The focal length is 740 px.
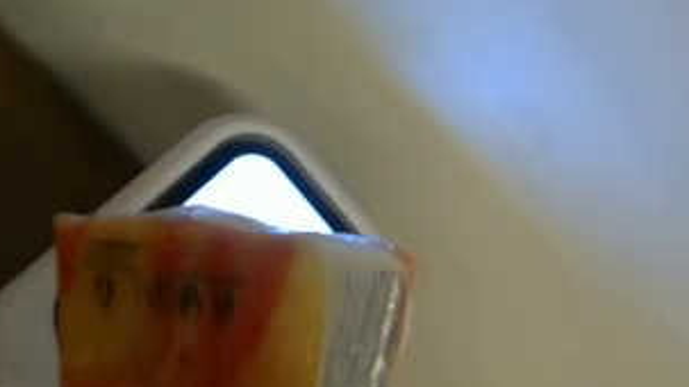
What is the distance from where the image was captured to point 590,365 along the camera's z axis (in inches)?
10.87

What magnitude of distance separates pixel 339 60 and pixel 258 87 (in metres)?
0.035

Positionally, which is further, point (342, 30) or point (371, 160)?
point (371, 160)

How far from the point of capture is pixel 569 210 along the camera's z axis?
0.246 metres

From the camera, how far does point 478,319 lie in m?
0.285

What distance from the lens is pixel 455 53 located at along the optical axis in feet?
0.766

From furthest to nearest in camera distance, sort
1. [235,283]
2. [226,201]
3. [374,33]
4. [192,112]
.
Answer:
[192,112], [374,33], [226,201], [235,283]

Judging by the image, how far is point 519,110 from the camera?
23.5 cm

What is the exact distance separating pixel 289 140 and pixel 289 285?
5.95 inches

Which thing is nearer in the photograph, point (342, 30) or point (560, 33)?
point (560, 33)

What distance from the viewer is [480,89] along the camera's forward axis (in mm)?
236

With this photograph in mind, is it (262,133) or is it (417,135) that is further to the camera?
(417,135)

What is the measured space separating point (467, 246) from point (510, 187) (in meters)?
0.030

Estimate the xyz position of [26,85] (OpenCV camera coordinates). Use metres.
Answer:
(-0.127, -0.043, 0.288)

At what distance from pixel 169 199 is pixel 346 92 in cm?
7.7

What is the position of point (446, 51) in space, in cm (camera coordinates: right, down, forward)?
(3.0, -4.2, 23.4)

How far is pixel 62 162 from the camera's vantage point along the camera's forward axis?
281 mm

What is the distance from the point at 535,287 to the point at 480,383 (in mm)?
58

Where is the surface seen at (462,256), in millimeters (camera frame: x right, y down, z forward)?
(42, 23, 272)

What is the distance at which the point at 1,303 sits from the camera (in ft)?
0.598

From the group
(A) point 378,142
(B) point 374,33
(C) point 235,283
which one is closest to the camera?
(C) point 235,283

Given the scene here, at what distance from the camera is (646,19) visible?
0.208 metres

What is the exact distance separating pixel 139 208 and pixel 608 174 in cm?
14.0
